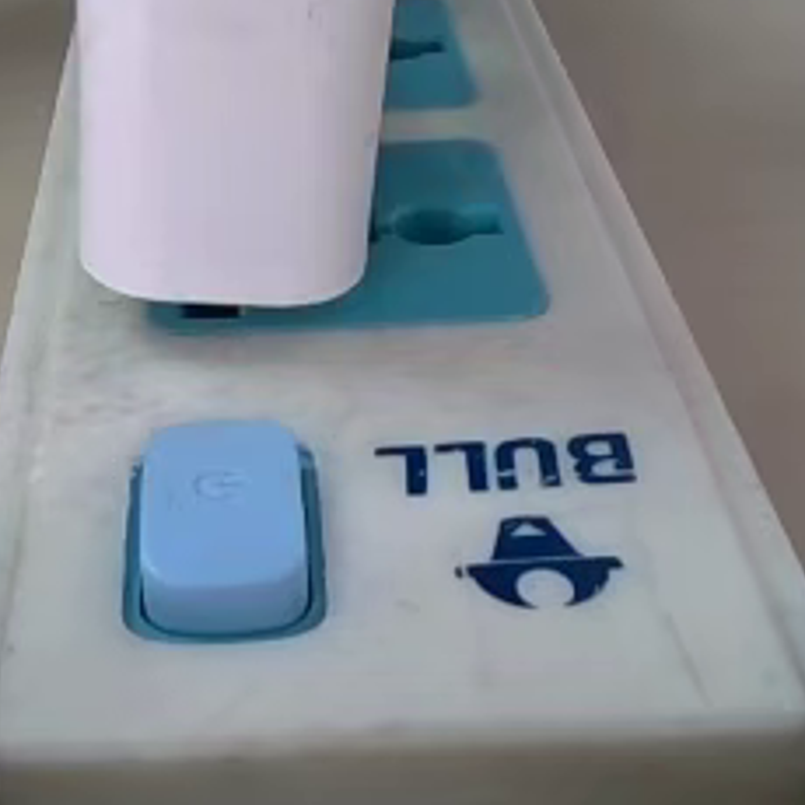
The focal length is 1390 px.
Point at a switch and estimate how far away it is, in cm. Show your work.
Location: (222, 537)
Edge pixels: (138, 530), (306, 530)
Size in pixels = 306 - 138 = 168 px
Actual size ≈ 1.1 cm
Distance from the camera = focal length · actual size / size in pixels = 1390 · 1.1 / 168 = 9.1 cm
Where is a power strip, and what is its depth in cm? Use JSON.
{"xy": [495, 673], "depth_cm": 8.3}
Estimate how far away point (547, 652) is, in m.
0.083
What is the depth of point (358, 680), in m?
0.083
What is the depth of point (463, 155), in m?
0.131
